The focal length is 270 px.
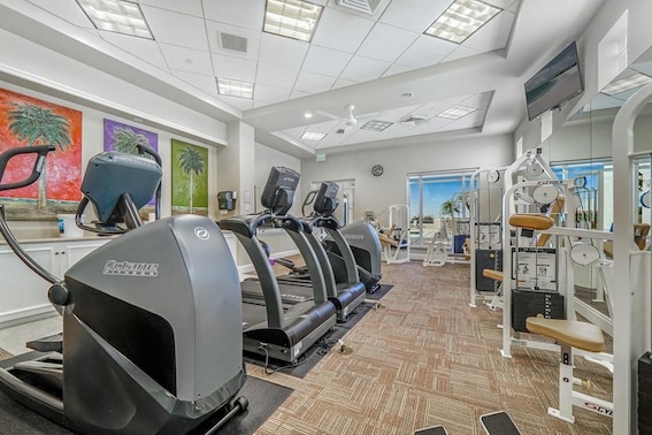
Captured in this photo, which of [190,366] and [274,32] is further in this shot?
[274,32]

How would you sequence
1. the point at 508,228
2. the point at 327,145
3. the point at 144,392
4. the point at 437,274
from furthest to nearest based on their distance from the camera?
the point at 327,145, the point at 437,274, the point at 508,228, the point at 144,392

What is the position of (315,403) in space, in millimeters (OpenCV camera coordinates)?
(-61, 1147, 1649)

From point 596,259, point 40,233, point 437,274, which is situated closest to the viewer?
point 596,259

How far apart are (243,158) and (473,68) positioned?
15.4 ft

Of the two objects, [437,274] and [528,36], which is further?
[437,274]

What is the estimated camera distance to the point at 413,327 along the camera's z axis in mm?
2815

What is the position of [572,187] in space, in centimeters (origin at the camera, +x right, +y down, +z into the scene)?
(206, -25, 223)

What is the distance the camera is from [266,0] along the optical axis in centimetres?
299

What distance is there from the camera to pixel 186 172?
5632 mm

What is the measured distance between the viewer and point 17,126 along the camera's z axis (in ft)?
11.1

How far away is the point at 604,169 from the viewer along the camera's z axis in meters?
2.82

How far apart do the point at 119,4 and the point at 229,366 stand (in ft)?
12.8

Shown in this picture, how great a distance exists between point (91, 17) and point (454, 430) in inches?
203

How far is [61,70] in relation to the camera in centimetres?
366

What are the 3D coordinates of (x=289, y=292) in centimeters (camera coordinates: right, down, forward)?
(-50, 105, 376)

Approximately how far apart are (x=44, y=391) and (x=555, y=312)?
3.52 m

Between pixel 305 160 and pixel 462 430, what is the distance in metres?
9.31

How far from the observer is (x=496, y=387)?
70.0 inches

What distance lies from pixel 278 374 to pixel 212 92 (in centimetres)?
493

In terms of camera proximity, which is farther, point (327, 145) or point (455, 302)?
point (327, 145)

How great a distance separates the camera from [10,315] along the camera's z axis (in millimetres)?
2895

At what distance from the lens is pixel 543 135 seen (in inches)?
186
